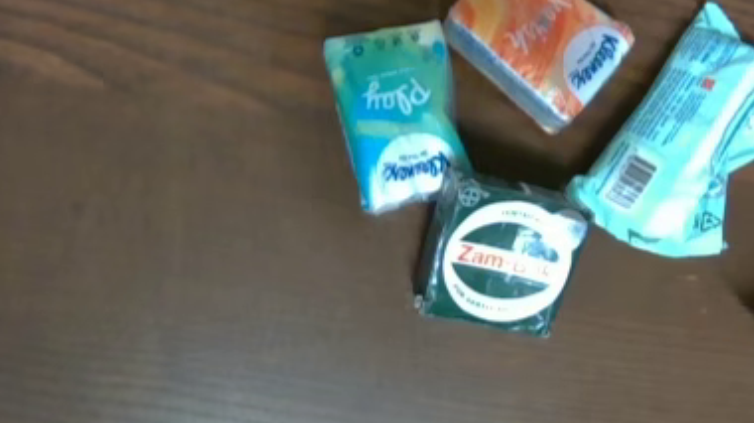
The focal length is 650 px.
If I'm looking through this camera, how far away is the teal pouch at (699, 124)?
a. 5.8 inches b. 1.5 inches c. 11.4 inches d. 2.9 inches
c. 11.4 inches
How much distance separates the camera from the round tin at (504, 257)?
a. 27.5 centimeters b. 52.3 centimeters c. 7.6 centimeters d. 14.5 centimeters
a. 27.5 centimeters
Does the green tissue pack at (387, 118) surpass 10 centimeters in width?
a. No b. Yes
a. No
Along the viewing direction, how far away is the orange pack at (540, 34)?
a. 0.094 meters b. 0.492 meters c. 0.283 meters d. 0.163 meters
c. 0.283 meters
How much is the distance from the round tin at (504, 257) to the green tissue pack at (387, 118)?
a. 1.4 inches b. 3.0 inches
b. 3.0 inches
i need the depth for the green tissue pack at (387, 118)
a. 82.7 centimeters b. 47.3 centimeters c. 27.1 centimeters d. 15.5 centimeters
c. 27.1 centimeters
